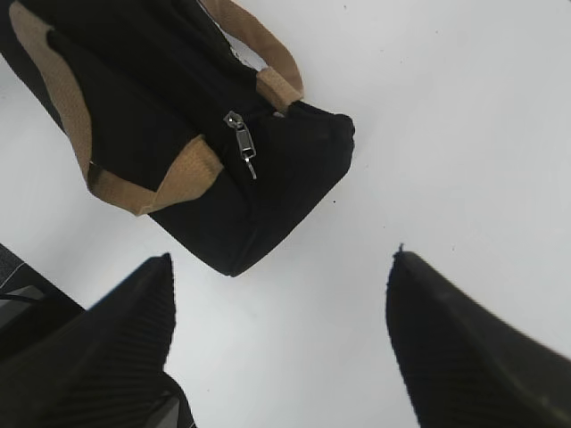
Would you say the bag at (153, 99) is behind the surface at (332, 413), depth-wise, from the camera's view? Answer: no
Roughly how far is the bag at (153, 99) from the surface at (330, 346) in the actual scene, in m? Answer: Estimated: 0.277 m.
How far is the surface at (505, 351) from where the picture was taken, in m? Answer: Its depth is about 0.074 m.
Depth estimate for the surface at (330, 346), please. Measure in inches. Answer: It's roughly 16.3 in from the lens.
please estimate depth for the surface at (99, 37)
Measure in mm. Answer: Looks like 270 mm.
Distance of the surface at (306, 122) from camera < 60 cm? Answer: yes
